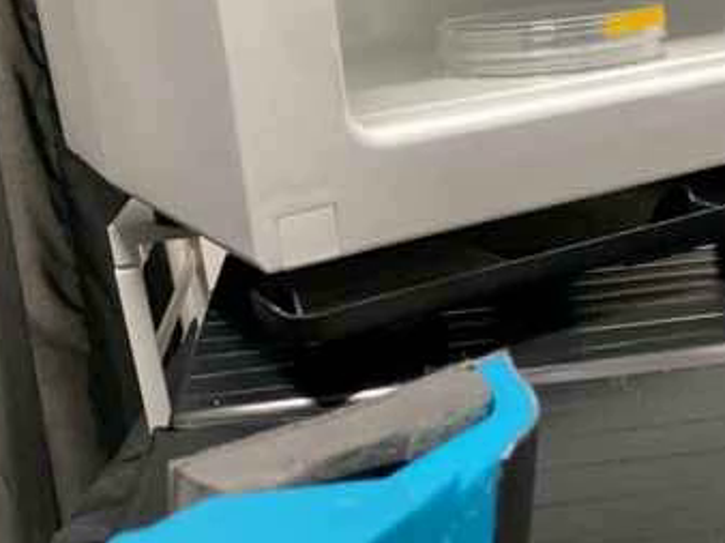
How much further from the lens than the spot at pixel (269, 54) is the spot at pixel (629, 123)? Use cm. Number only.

6.5

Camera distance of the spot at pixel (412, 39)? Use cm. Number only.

61.0

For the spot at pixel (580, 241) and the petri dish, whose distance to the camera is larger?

petri dish

